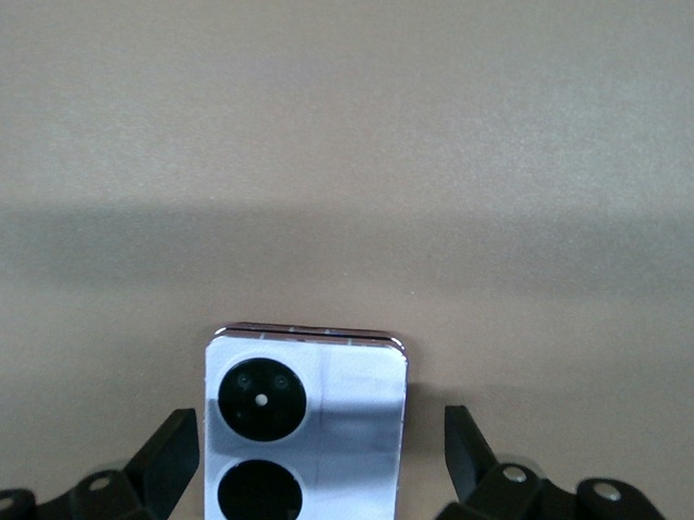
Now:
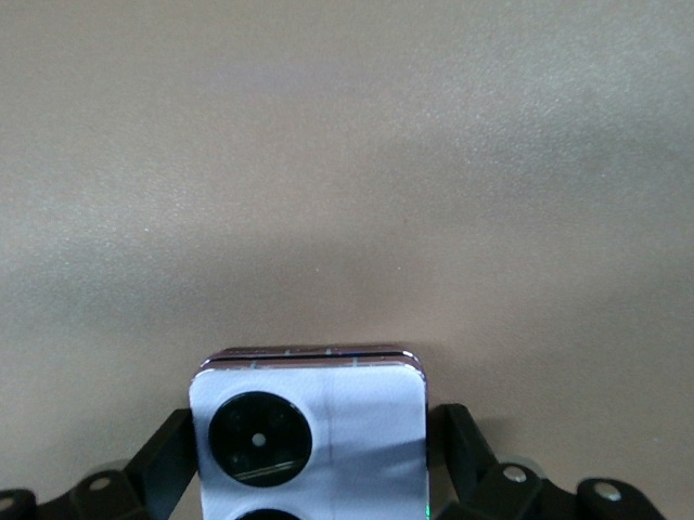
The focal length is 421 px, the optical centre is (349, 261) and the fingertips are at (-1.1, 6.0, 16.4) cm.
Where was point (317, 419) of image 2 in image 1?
[313, 387]
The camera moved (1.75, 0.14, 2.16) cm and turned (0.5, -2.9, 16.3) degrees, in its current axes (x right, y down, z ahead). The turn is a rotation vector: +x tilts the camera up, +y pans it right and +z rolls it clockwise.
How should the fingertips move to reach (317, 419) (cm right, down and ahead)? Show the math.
Match in image 1: (313, 387)
Lens distortion: small
Corrected for the turn = (313, 387) rotated by (-0.5, 2.9, -16.3) degrees = (371, 393)
Disparity in x = 371 - 317 = 54 px
Pixels from centre = 371 - 349 = 22 px
Depth = (focal length * move right - pixels from centre * move ahead) / disparity = (421 * 1.75 - 22 * 2.16) / 54 = (736.75 - 47.52) / 54 = 689.23 / 54 = 12.8 cm
Right of the camera = (x - centre x) * depth / focal length = (317 - 349) * 12.8 / 421 = -1.0 cm
Down from the camera = (y - centre y) * depth / focal length = (419 - 261) * 12.8 / 421 = 4.8 cm
Offset = (right, down, depth) - fingertips = (-1.0, 4.8, 12.8) - (-1.1, 6.0, 16.4) = (0.1, -1.2, -3.6) cm
Would closing now pinch that exact spot? maybe
